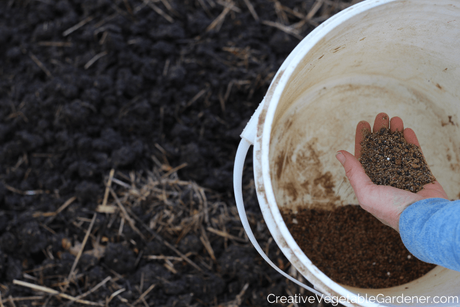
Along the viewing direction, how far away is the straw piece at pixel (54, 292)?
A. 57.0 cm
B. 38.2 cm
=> A. 57.0 cm
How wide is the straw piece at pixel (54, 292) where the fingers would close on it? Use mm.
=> 6 mm
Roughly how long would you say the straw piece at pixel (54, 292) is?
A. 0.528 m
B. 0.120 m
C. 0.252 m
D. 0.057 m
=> B. 0.120 m
